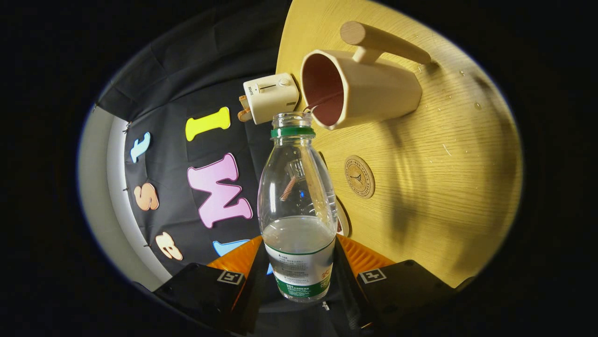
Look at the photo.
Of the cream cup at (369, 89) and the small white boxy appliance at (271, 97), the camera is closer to the cream cup.
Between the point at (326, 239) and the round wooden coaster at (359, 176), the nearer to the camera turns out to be the point at (326, 239).
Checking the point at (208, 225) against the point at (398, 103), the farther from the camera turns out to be the point at (208, 225).
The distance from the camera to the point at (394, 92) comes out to 9.3 cm.
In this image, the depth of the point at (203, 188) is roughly 62.5 cm.
